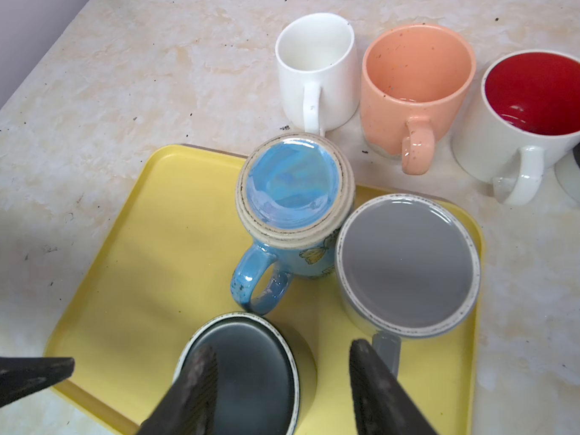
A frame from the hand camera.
**Question:** What left-right and up-down translation of the end effector aligns it with the blue mug at (291, 182), leaving depth alone, in centimetres? Return JSON. Count right and down as positive.
**Answer:** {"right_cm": 0.9, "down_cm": -0.6}

**Question:** How far left or right should I steer the arm to line up with the grey mug at (407, 260), in centimetres? Return JSON. Use signs: + is right.
**Answer:** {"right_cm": 7.2}

